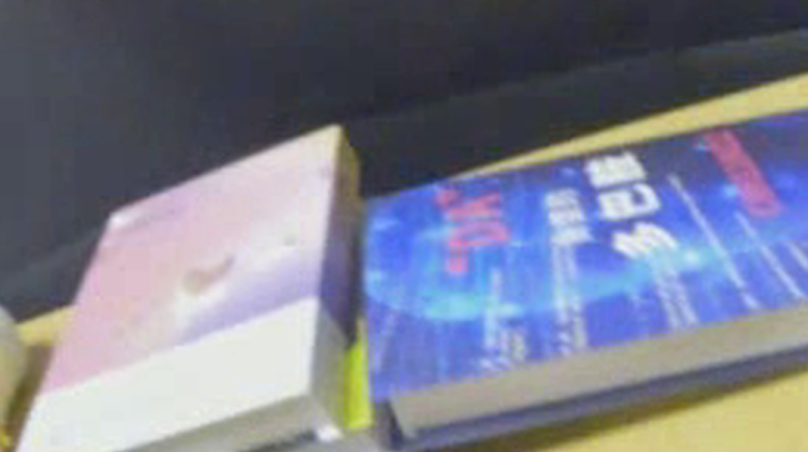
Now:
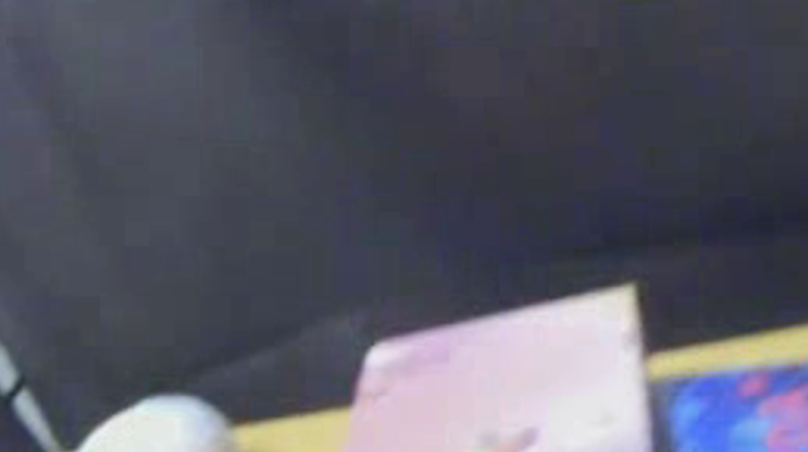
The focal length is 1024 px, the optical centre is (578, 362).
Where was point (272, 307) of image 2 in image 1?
[68, 207]
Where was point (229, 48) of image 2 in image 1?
out of view
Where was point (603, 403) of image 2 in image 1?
[292, 227]
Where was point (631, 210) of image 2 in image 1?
[391, 70]
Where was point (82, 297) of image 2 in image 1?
out of view
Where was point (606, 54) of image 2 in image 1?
out of view
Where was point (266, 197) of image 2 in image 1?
[36, 103]
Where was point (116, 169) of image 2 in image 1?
out of view
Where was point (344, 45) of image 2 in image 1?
out of view
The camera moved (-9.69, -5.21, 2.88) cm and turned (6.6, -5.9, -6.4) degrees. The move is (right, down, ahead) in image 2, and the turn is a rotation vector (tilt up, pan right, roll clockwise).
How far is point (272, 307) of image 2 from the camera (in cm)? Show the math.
Match in image 1: (68, 207)
Lens distortion: too large to triangulate
Depth by eye ≈ 84.5 cm
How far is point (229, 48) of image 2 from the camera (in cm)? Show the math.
Match in image 1: out of view, so can't triangulate
Depth by eye ≈ 71.2 cm
